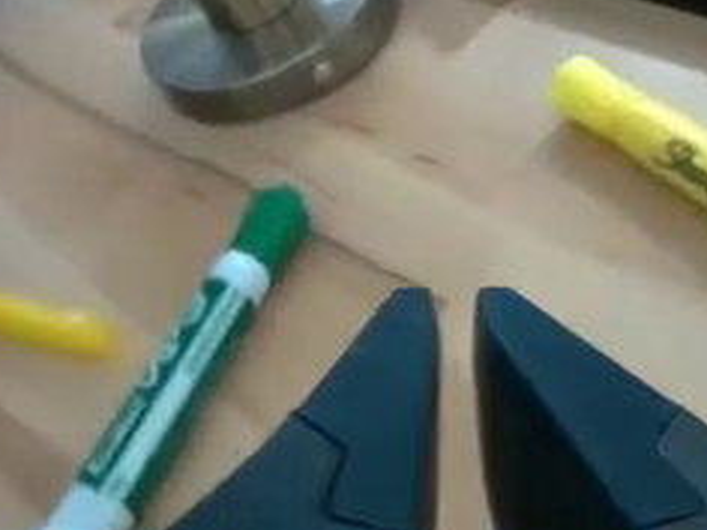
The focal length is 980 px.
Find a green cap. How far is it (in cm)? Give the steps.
Location: (274, 229)
Edge pixels: (252, 257), (296, 193)
Span in the image = sqrt((296 - 252)**2 + (257 - 193)**2) = 78 px
Physical span ~ 2.4 cm
Distance = focal length * physical span / span in the image = 980 * 2.4 / 78 = 30.2 cm
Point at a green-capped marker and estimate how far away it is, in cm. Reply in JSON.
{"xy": [94, 519], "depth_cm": 23.2}
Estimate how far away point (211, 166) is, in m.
0.34
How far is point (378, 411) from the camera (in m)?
0.07
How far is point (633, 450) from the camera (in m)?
0.07
